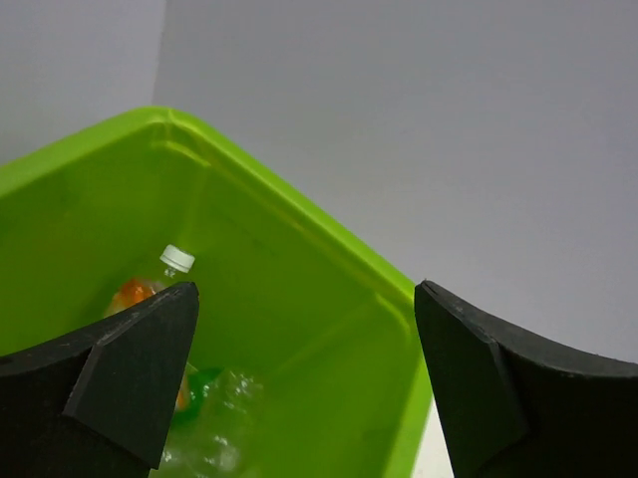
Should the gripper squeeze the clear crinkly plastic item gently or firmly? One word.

Gently

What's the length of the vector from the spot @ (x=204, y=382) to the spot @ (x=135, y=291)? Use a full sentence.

The direct distance between the spot @ (x=204, y=382) and the spot @ (x=135, y=291) works out to 131 millimeters.

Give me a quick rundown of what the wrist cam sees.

The camera looks down between two dark gripper fingers into a bright green bin. A few items sit in the lower left of it, including something clear and shiny, something orange-brown and a small white cap-like piece. The background is plain grey and the image is a bit blurry.

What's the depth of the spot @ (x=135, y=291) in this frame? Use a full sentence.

Seen from the camera, the spot @ (x=135, y=291) lies at a depth of 371 millimeters.

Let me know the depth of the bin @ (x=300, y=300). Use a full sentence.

From the lens, the bin @ (x=300, y=300) is about 361 millimeters away.

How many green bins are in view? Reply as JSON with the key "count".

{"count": 1}

